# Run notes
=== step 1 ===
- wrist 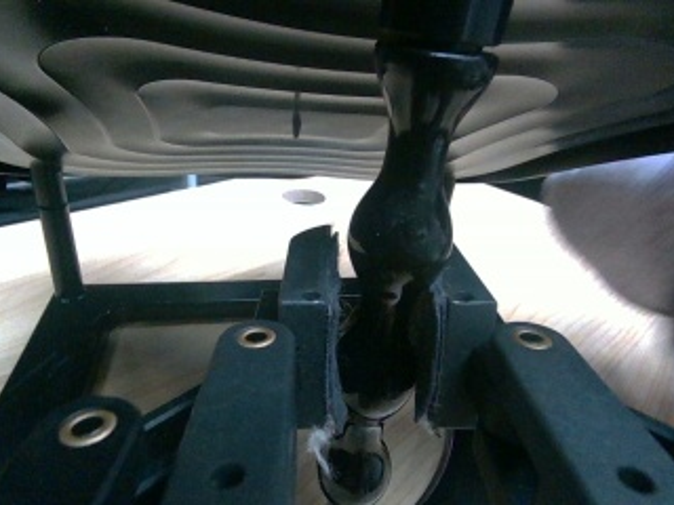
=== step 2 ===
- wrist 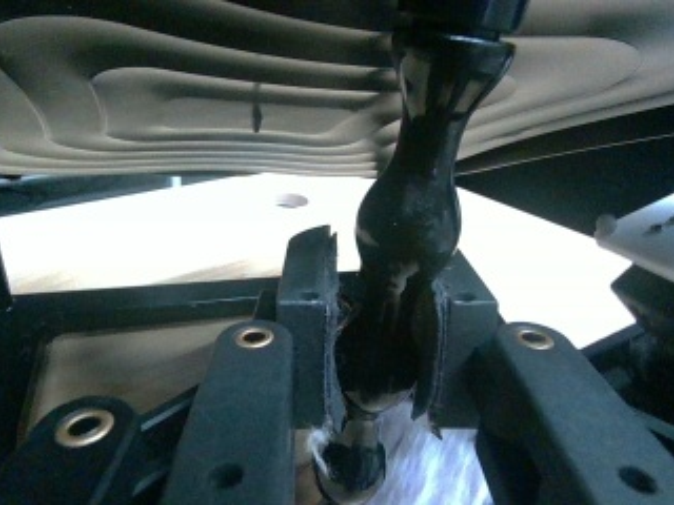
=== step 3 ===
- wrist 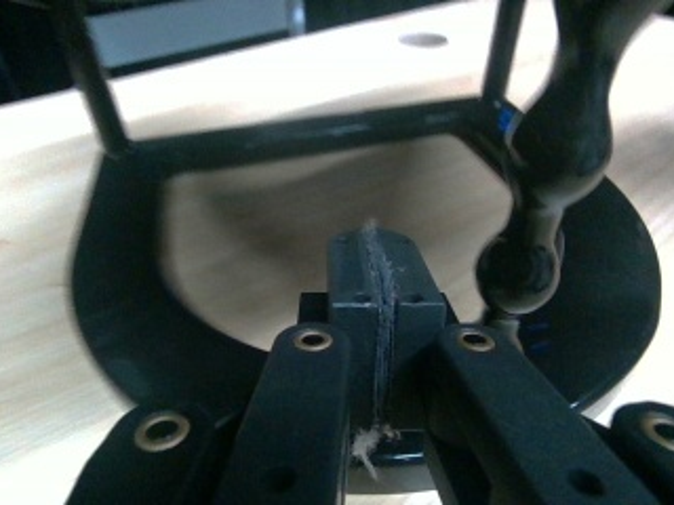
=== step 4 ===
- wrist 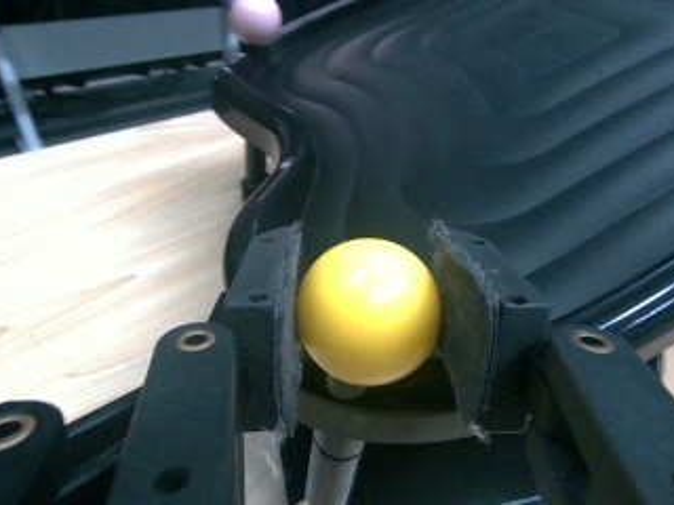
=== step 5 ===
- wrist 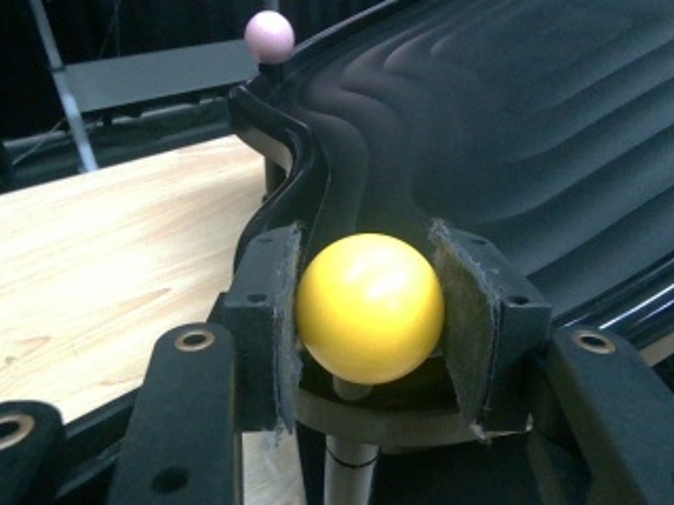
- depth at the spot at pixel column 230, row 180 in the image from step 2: 0.546 m
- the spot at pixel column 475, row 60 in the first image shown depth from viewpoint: 0.062 m
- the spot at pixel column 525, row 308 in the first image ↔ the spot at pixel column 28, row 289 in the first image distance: 0.372 m
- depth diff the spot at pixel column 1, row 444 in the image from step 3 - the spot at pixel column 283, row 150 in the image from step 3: -0.144 m
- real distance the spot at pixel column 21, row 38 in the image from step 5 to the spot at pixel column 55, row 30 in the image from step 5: 0.134 m
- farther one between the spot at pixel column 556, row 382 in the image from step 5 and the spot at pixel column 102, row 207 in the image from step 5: the spot at pixel column 102, row 207 in the image from step 5
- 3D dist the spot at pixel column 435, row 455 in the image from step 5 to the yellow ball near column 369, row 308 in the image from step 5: 0.144 m
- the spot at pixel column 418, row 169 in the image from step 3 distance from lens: 0.274 m
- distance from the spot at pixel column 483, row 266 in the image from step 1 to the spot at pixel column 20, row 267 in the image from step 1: 0.382 m
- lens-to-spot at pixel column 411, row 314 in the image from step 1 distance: 0.088 m
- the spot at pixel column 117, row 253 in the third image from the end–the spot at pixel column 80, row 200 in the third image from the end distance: 0.064 m
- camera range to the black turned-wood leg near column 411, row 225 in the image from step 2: 0.077 m
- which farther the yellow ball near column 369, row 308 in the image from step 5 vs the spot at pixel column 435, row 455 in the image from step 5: the spot at pixel column 435, row 455 in the image from step 5
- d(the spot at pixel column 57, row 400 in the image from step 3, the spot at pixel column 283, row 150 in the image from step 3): 0.190 m
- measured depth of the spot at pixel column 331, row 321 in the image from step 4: 0.081 m
